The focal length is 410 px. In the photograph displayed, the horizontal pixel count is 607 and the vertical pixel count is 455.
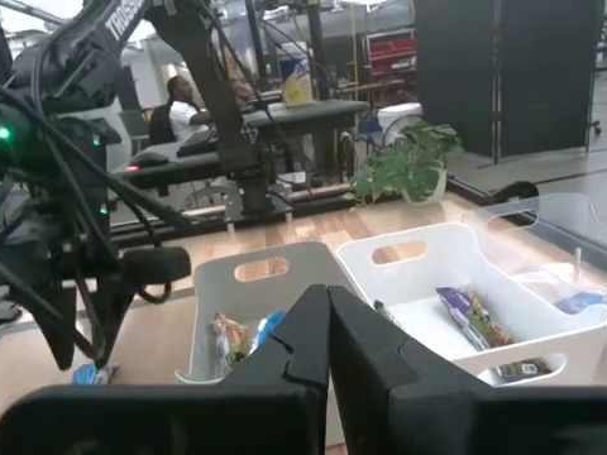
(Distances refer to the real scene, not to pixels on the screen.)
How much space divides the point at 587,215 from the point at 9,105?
57.2 centimetres

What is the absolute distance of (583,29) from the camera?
3.127m

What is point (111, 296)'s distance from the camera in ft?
1.066

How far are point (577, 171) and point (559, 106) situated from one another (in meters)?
0.640

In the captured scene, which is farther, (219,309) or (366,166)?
(366,166)

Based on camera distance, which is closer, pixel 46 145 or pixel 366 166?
pixel 46 145

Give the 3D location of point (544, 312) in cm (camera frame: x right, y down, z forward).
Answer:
(18.3, 6.5, 31.8)

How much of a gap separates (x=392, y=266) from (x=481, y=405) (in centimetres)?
40.1

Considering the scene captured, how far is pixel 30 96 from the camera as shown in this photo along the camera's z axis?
30.1cm

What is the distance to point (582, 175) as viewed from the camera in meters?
3.083

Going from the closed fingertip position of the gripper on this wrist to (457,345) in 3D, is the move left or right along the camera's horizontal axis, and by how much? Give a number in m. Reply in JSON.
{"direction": "right", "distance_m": 0.127}

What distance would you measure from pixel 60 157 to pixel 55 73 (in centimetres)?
7.8

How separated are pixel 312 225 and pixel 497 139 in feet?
10.793

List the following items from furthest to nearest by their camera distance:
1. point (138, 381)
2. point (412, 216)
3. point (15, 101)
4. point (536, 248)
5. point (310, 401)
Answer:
point (412, 216), point (536, 248), point (138, 381), point (15, 101), point (310, 401)

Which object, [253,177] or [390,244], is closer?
[390,244]

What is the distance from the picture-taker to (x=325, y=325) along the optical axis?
0.081 meters

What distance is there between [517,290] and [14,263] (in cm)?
38.7

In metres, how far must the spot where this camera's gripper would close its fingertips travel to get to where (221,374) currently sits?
0.269

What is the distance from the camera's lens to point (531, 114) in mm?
3401

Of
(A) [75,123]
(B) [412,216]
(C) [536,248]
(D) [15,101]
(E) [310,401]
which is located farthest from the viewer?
(B) [412,216]

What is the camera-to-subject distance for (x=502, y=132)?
3.478m

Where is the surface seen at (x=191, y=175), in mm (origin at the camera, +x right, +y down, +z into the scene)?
(-319, -149, 1160)

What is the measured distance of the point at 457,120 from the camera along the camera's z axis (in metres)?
3.516

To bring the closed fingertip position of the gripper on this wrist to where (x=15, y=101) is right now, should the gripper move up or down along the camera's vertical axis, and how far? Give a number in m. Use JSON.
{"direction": "up", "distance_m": 0.106}

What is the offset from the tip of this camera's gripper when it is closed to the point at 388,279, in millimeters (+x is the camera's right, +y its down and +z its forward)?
(82, 36, 322)

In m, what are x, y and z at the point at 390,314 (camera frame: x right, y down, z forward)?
(0.086, 0.087, 0.415)

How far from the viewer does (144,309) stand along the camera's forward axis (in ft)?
1.692
